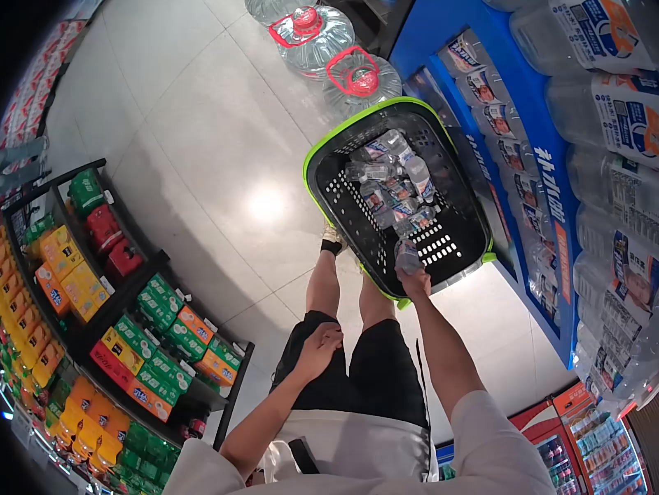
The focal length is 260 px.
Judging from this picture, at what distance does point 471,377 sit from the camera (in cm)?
32.7

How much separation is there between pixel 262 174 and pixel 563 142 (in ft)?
3.348

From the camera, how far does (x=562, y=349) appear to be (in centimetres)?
36.2

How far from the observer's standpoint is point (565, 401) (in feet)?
4.268

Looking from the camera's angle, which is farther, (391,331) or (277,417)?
(391,331)

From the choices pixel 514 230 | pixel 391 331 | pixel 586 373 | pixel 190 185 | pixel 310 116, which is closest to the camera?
pixel 586 373

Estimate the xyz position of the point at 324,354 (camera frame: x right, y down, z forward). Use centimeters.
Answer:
(-1.4, 19.3, 43.5)

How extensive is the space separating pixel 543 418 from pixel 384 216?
252.2cm

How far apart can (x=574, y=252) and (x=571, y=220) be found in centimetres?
5.5

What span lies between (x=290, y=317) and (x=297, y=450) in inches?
41.01

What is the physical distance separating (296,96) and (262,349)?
1.422 meters

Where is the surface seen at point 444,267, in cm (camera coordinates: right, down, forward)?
(35.2, 5.8, 72.4)

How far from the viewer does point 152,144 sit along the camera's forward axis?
1.001 meters

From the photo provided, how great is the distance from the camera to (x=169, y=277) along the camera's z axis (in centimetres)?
127.0

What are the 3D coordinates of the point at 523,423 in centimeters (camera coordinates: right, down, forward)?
(188.6, 175.6, 151.7)

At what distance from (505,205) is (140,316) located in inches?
62.25

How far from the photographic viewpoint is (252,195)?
1068mm

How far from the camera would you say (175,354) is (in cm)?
109.2

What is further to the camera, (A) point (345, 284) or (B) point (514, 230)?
(A) point (345, 284)

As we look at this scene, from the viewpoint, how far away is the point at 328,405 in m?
0.431

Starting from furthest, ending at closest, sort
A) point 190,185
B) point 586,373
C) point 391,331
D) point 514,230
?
1. point 190,185
2. point 391,331
3. point 514,230
4. point 586,373

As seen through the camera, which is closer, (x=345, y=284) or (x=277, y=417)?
(x=277, y=417)

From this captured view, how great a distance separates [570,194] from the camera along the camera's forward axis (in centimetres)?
19.9
